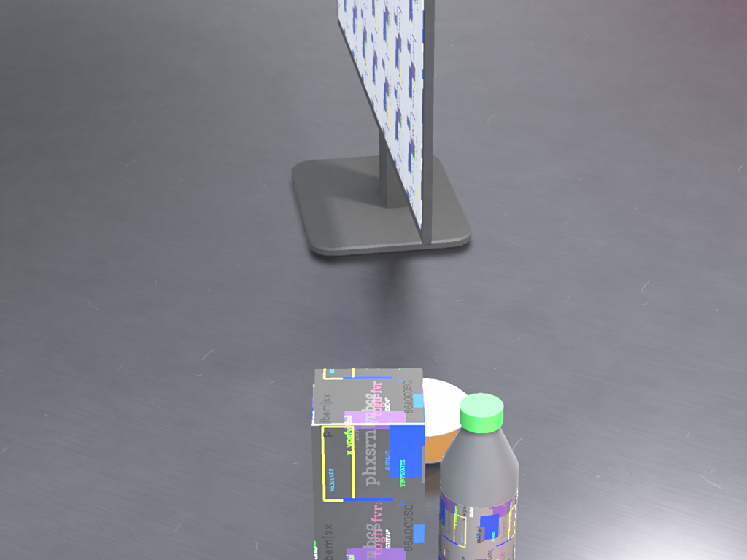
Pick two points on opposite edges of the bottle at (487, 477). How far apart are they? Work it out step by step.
Actual span ≈ 5.4 cm
Opposite edges: (440, 476), (518, 478)
Span in pixels = √((518 − 440)² + (478 − 476)²) = 78 px
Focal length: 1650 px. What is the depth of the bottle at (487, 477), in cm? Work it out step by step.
Distance = focal length × actual span / span in pixels = 1650 × 5.4 / 78 = 114.2 cm
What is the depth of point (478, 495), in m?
1.139
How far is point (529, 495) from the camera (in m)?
1.320
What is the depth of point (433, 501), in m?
1.314
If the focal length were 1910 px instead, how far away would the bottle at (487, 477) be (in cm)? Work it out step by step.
Distance = focal length × actual span / span in pixels = 1910 × 5.4 / 78 = 132.2 cm
